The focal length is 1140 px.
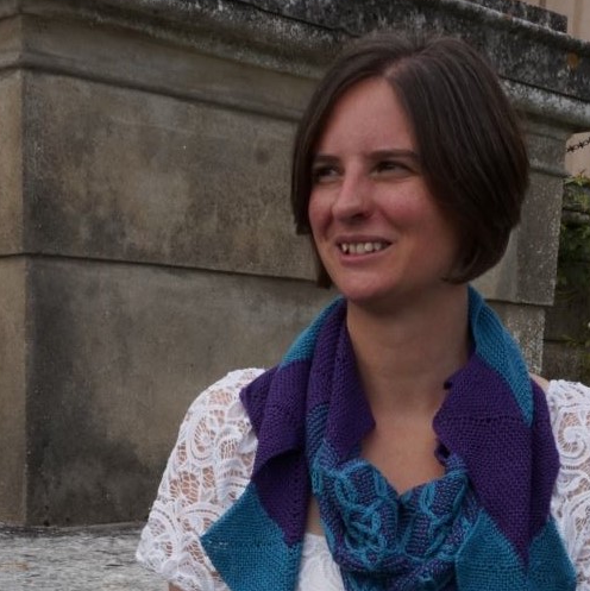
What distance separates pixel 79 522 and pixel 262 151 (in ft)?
2.98

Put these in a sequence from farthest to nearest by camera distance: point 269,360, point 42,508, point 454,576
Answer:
point 269,360 → point 42,508 → point 454,576

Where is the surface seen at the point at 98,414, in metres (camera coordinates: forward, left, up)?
(2.31, 0.40, -0.24)

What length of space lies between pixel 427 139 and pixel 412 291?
0.69ft

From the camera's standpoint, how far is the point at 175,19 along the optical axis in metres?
2.30

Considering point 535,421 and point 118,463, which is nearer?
point 535,421

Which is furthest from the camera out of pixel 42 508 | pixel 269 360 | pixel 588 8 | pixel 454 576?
pixel 588 8

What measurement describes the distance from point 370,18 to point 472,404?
1.32m

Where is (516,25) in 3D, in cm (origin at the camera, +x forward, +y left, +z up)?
(282, -55, 67)

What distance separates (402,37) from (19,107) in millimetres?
941

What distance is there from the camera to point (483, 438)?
4.84ft

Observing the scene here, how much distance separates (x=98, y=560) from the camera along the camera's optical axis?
1.95 m

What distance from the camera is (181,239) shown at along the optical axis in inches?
95.8

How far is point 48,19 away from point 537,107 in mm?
1350

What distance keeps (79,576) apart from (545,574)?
76cm

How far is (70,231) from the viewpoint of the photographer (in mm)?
2242

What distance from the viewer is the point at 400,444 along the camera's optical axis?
1.55 meters

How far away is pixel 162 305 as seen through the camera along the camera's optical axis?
2411mm

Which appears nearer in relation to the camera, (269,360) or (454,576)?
(454,576)

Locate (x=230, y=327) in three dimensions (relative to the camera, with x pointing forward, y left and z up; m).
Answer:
(2.54, 0.14, -0.07)

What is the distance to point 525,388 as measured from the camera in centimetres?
154

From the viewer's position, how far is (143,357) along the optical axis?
2385 mm
